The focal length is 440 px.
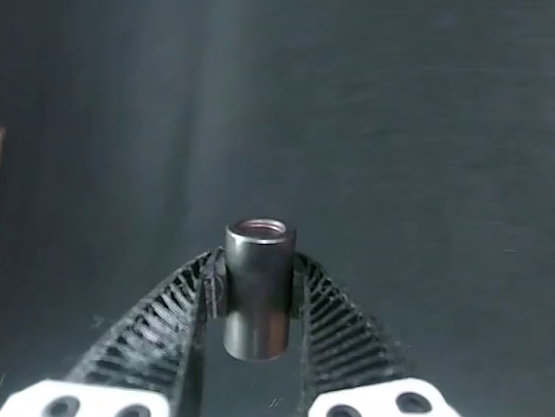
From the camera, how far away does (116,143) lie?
36.5cm

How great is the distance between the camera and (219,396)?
328 mm

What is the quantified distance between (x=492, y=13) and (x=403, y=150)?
0.349 feet

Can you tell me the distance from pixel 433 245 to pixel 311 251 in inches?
3.22

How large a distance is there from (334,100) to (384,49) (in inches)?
1.93

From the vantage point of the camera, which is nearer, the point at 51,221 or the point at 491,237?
the point at 491,237

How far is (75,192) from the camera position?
37.2 cm

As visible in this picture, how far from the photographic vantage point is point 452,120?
0.298 metres

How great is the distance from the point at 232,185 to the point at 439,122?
0.154m

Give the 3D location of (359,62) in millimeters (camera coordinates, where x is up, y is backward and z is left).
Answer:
(106, -317, -59)

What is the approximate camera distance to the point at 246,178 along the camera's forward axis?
33.4cm

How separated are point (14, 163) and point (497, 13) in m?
0.406

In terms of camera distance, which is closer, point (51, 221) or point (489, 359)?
point (489, 359)

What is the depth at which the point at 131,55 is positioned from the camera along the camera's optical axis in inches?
14.46

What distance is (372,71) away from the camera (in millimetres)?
314

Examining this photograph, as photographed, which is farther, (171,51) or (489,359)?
(171,51)

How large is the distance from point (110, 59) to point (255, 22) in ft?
0.434

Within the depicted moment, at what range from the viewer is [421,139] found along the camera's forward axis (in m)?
0.303

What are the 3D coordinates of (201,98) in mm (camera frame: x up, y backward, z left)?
(89, -348, 61)

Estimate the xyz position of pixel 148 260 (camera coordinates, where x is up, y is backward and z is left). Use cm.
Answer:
(-4.2, -35.0, 10.4)

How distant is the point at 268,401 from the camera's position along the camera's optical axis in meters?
0.319
